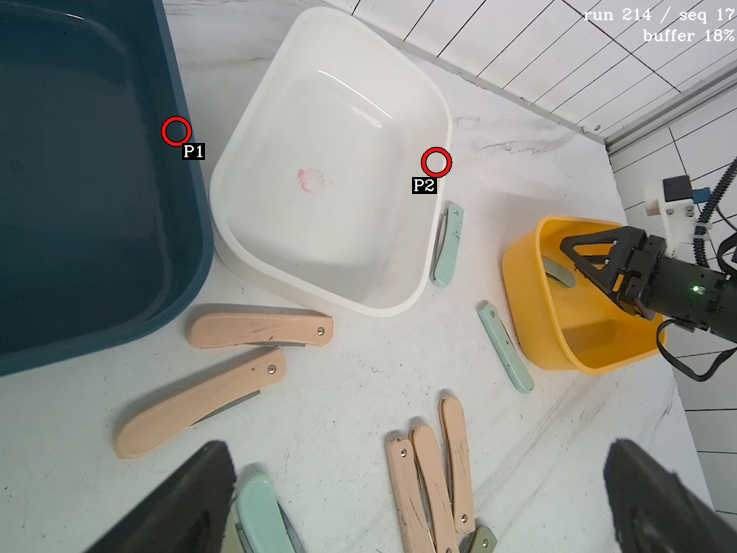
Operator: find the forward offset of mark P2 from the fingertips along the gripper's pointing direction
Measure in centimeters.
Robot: 29.2 cm
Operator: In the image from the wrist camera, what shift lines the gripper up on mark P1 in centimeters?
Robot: Left: 14.2 cm and up: 3.7 cm
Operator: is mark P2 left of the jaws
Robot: No
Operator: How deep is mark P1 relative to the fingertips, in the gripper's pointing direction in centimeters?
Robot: 17.5 cm
